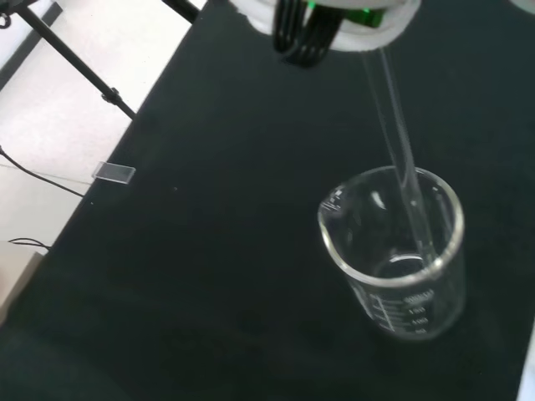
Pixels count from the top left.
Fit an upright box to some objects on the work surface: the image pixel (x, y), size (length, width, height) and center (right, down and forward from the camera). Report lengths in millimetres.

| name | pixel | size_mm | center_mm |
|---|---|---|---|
| clear glass beaker | [366, 230] | [67, 66, 99] | [77, 35, 294] |

